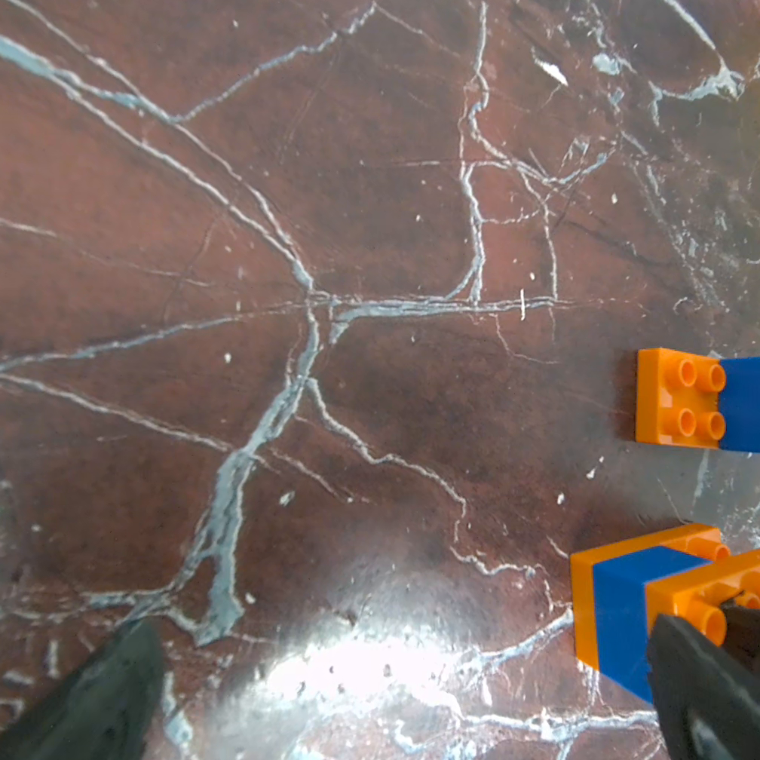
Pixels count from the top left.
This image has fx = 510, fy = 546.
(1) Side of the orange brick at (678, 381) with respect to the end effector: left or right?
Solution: right
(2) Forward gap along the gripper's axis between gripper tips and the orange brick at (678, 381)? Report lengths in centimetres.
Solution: 9.0 centimetres
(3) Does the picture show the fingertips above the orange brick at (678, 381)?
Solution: no
